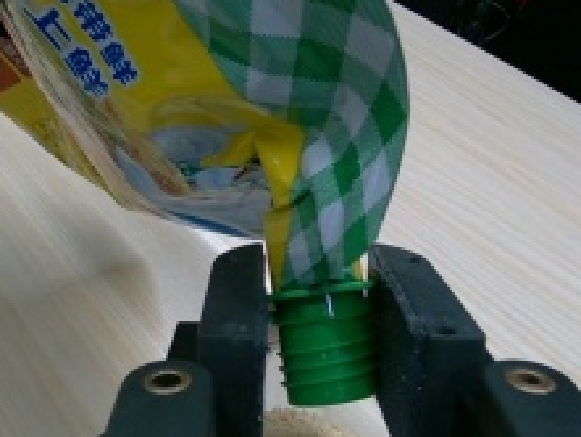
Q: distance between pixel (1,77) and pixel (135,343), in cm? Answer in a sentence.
Pixel (135,343) lies at a distance from pixel (1,77) of about 10.9 cm.

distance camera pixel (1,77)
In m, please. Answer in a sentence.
Pixel (1,77) is at a depth of 0.182 m.

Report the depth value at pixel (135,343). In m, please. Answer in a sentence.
Pixel (135,343) appears at a camera distance of 0.224 m.

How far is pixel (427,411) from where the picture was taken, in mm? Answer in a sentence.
Pixel (427,411) sits 79 mm from the camera.

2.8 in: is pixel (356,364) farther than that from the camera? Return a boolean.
true

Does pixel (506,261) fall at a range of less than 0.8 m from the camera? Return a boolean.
true

